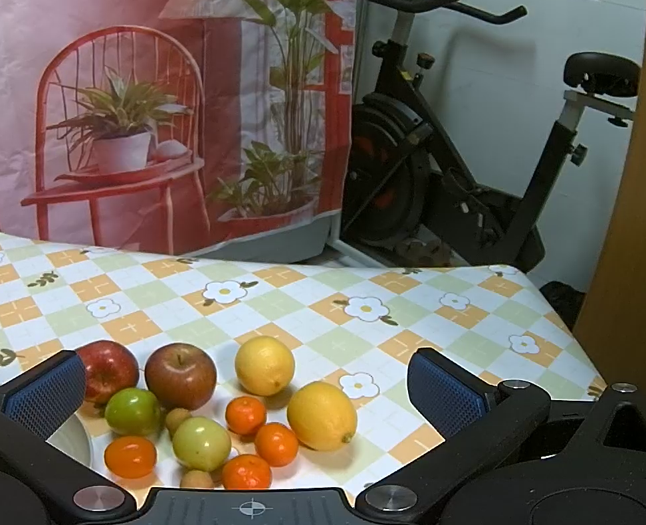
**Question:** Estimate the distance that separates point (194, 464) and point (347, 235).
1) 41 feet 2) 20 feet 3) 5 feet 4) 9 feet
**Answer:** 3)

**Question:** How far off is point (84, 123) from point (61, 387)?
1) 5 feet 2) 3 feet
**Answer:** 2)

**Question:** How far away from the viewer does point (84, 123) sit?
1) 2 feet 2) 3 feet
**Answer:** 2)

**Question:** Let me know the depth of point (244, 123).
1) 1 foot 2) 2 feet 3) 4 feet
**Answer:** 3)

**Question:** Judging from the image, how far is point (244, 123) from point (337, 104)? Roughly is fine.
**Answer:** 1 foot

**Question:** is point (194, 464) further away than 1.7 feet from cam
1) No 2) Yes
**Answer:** 1)

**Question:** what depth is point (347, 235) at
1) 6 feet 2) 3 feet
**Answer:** 1)

